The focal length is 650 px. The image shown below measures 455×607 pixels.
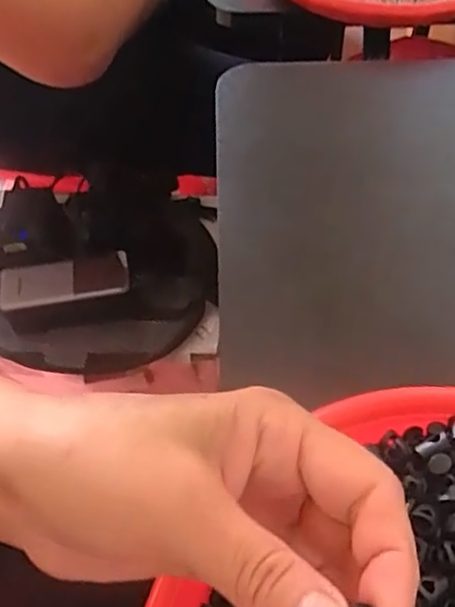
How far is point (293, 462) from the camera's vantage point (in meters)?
0.191

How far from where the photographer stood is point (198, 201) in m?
0.791

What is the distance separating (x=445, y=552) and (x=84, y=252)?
53.7cm

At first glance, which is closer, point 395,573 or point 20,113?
point 395,573

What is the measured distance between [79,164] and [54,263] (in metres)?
0.143

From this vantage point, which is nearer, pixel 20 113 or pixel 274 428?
pixel 274 428

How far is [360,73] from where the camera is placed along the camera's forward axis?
1.579ft

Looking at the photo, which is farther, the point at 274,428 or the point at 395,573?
the point at 274,428

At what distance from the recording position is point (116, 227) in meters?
0.767

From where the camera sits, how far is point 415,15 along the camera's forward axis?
500 mm

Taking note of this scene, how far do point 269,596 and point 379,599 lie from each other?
0.028 m

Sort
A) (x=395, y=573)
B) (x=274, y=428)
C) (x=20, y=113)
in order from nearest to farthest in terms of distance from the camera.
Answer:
(x=395, y=573) → (x=274, y=428) → (x=20, y=113)

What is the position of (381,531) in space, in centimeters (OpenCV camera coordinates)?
(4.2, 6.1, 17.2)

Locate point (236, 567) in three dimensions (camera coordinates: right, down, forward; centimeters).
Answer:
(0.3, 6.8, 17.1)

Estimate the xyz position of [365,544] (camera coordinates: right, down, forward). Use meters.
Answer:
(0.037, 0.065, 0.172)

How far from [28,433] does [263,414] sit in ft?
0.230

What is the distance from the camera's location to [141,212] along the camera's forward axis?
2.552 ft

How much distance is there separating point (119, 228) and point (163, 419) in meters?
0.597

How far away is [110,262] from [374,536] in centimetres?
55.2

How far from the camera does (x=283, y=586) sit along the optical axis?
16.6cm

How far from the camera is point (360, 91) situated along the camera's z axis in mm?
466

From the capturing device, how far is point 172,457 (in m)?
0.183

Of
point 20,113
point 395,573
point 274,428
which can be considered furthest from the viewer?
point 20,113
